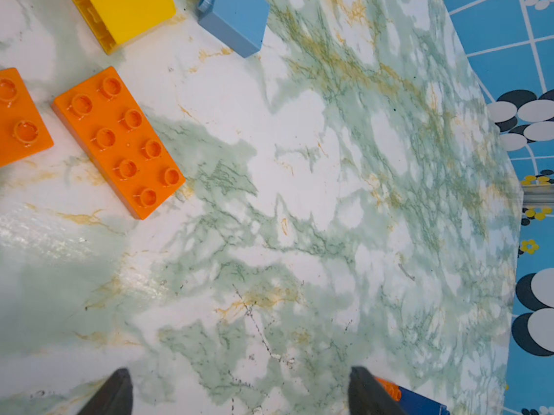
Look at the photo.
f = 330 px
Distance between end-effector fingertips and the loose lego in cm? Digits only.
11.3

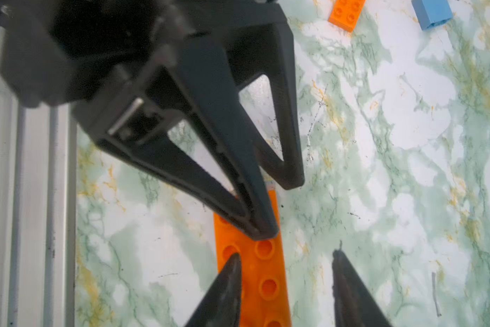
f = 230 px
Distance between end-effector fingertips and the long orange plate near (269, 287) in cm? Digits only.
2.3

